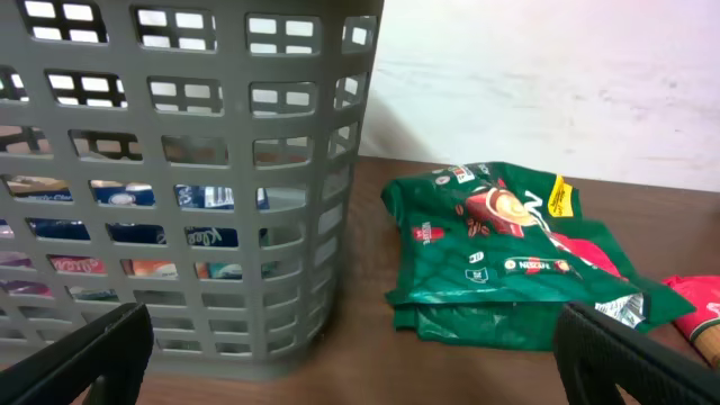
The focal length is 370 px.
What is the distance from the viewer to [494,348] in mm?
301

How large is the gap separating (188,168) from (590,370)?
0.500 feet

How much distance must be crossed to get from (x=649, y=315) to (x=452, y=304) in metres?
0.151

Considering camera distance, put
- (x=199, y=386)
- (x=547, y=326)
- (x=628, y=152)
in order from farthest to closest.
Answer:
(x=628, y=152)
(x=547, y=326)
(x=199, y=386)

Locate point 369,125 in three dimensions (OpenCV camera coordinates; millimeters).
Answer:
(21, -124, 600)

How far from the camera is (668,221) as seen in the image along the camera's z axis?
1.646 feet

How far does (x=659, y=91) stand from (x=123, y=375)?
69.3 centimetres

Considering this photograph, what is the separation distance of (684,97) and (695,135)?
0.233ft

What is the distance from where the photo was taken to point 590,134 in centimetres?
56.8

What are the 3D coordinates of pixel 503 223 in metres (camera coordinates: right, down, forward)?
(0.127, 0.019, 0.315)

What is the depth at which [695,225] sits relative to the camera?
0.494 m

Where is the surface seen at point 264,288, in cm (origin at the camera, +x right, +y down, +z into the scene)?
(-5.1, 4.9, 20.3)

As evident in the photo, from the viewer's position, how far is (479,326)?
0.955 feet

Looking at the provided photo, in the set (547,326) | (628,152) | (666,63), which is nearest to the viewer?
(547,326)

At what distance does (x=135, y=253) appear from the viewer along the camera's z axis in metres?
0.183

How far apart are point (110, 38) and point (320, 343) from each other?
248 mm

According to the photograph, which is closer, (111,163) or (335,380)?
(111,163)

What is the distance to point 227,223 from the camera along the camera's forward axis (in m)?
0.173

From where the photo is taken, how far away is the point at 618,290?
0.274 metres

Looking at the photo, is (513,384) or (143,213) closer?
(143,213)

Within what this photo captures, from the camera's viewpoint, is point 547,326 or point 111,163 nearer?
point 111,163

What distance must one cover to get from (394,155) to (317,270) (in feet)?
1.402

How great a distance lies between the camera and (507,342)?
0.966 feet
